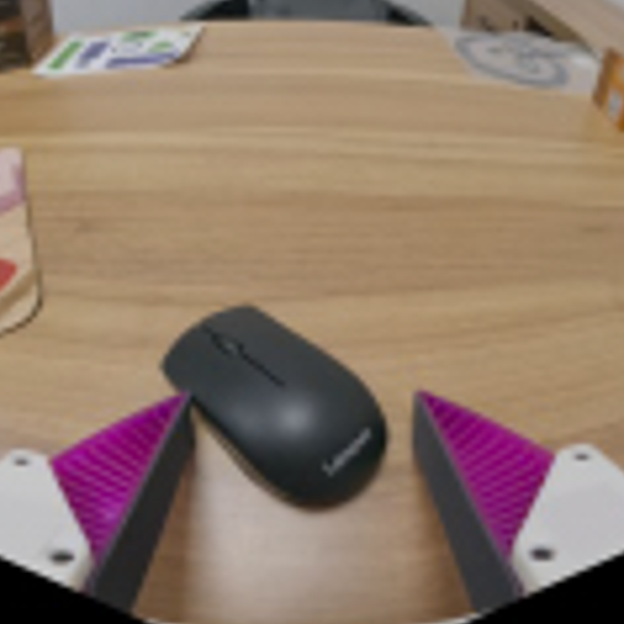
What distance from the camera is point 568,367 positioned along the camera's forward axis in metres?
0.228

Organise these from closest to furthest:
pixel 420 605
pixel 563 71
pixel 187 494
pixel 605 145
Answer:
pixel 420 605 → pixel 187 494 → pixel 605 145 → pixel 563 71

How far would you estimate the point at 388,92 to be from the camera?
40.1 cm

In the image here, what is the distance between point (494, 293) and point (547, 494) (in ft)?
0.602

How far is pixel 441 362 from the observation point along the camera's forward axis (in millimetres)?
230

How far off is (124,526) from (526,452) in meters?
0.104

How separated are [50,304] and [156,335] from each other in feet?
0.234

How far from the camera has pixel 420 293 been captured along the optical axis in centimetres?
25.7

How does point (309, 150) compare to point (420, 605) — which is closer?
point (420, 605)

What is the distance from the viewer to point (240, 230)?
0.920 ft

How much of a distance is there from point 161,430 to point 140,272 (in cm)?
13.6

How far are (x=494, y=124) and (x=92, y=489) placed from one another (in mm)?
416

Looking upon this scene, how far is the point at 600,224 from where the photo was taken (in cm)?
30.0

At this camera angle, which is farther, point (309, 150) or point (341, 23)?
point (341, 23)

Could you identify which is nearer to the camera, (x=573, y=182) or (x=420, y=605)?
(x=420, y=605)

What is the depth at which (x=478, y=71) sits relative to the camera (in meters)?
0.451

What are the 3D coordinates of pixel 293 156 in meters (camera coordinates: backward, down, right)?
(-0.330, -0.115, -0.014)

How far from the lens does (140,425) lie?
0.141 metres

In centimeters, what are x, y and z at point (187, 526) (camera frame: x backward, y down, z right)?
(-17.6, 9.3, -5.1)

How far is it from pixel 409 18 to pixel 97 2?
3.999 ft

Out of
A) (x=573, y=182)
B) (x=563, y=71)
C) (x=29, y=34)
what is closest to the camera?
(x=573, y=182)

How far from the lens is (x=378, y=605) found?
0.158 metres

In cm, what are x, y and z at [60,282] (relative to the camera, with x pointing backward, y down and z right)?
(-24.7, -1.2, -14.9)
